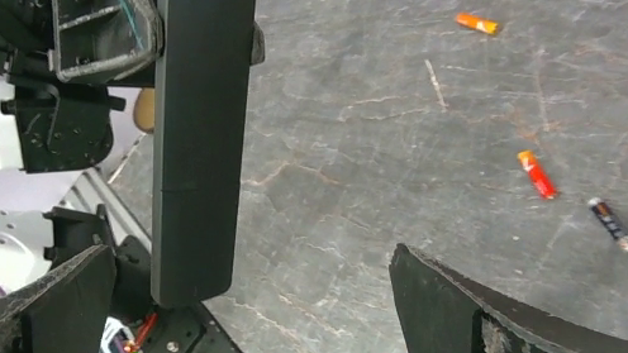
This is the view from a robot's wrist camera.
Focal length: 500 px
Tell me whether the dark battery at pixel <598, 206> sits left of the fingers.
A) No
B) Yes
A
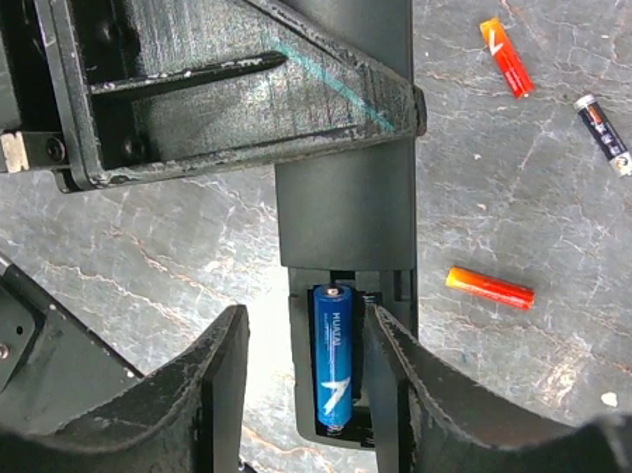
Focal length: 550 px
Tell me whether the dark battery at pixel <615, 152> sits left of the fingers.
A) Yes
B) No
B
